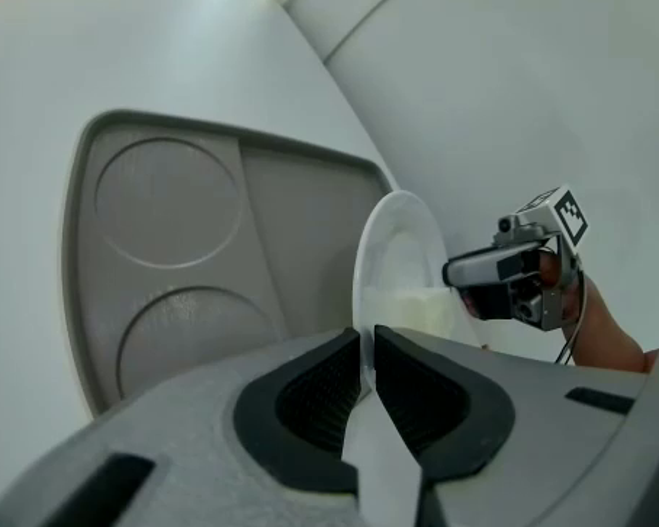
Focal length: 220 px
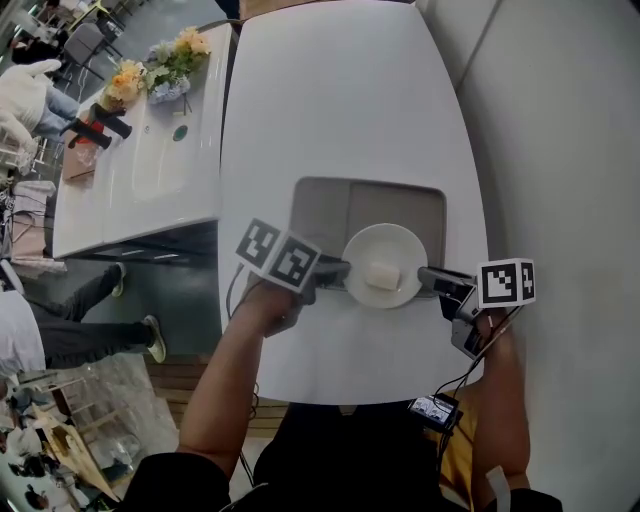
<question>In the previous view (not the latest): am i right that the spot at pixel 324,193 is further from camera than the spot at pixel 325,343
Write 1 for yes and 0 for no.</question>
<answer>1</answer>
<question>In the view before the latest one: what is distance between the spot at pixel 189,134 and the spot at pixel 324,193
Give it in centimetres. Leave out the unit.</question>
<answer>13.7</answer>
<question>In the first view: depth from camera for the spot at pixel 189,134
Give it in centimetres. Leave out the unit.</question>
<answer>13.3</answer>
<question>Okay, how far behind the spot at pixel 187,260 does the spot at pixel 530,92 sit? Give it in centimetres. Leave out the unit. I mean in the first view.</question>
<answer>11.2</answer>
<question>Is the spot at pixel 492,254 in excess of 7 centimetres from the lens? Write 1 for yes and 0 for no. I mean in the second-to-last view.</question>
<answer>1</answer>
